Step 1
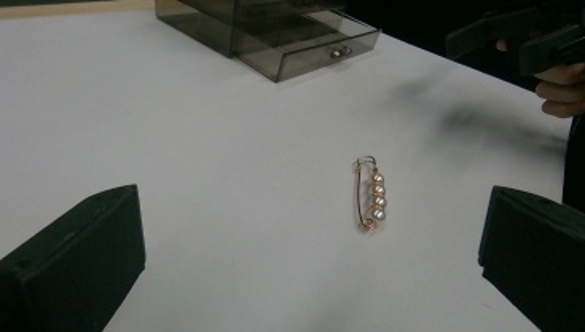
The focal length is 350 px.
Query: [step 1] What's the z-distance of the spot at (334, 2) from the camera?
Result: 0.484 m
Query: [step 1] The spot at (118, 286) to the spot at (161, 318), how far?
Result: 0.089 m
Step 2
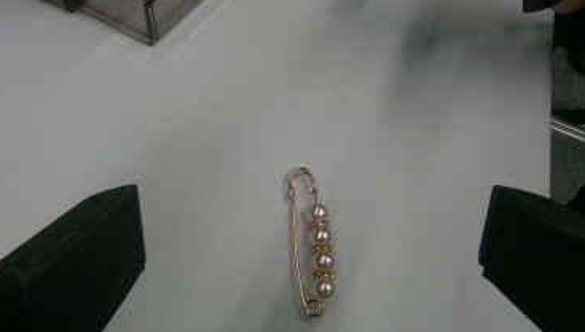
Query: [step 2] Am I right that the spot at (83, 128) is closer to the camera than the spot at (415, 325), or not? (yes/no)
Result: No
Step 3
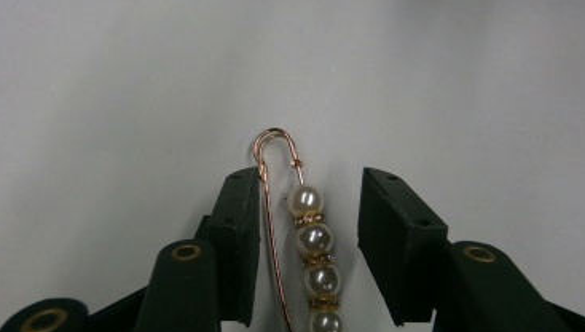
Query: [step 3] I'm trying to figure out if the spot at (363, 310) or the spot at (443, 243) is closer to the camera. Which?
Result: The spot at (443, 243)
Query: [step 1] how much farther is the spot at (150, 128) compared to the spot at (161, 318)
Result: 0.102 m
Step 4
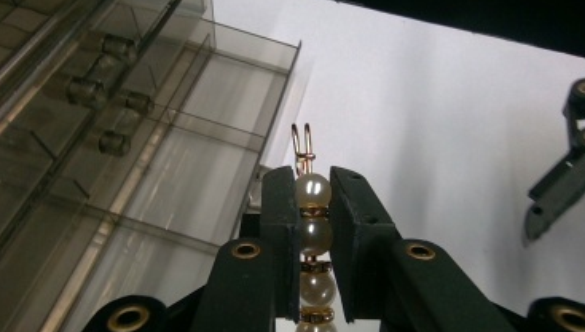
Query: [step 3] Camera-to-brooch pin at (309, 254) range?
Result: 0.110 m
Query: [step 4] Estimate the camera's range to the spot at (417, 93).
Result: 0.269 m
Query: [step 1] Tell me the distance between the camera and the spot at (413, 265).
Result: 0.212 m
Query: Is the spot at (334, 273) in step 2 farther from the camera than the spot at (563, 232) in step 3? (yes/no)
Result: Yes
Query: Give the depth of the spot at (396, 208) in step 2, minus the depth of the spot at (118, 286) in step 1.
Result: 0.121 m
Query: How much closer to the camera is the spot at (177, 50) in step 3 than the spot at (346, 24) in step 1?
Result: 0.386 m
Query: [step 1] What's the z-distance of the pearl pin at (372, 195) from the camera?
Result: 0.246 m
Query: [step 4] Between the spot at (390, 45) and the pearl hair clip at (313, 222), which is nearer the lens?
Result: The pearl hair clip at (313, 222)
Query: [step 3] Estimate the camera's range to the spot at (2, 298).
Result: 0.103 m
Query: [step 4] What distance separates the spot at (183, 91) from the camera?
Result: 0.232 m
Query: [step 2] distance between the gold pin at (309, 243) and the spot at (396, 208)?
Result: 0.056 m
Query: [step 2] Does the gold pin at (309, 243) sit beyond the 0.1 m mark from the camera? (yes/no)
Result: Yes
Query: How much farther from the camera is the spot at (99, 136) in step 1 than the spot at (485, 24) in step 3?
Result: 0.078 m
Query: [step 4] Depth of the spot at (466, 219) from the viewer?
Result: 0.220 m
